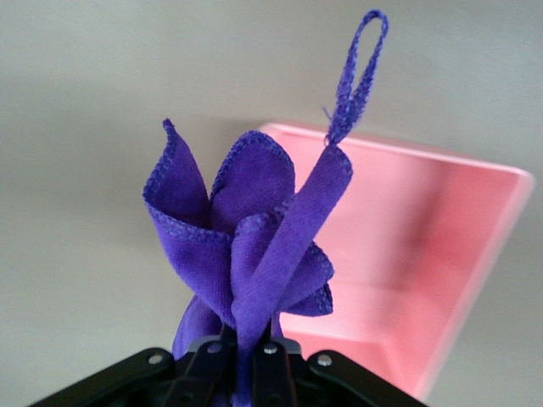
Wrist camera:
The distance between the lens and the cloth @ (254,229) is 145 mm.
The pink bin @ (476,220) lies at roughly 352 mm from the camera.
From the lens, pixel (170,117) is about 370 mm away.
